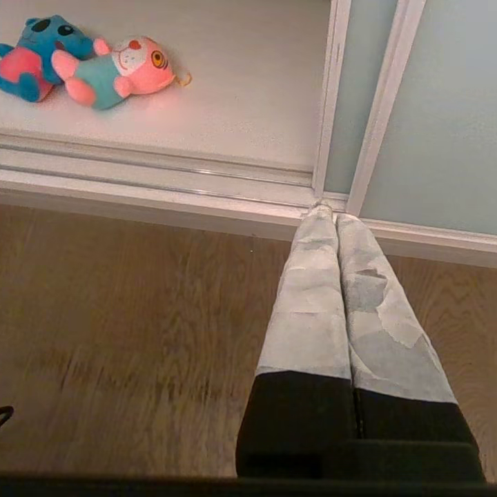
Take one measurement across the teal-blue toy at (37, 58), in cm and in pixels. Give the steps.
True span ≈ 9.8 cm
Opposite edges: (20, 38), (58, 83)
Span in the image = √((58 - 20)² + (83 - 38)²) = 59 px
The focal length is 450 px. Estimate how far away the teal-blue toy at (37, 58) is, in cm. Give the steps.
Distance = focal length × true span / span in the image = 450 × 9.8 / 59 = 74.7 cm
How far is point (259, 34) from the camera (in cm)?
89.7
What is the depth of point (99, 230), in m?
0.797
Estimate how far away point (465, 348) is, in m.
0.740
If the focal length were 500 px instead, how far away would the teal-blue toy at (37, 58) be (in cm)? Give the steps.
Distance = focal length × true span / span in the image = 500 × 9.8 / 59 = 83.1 cm
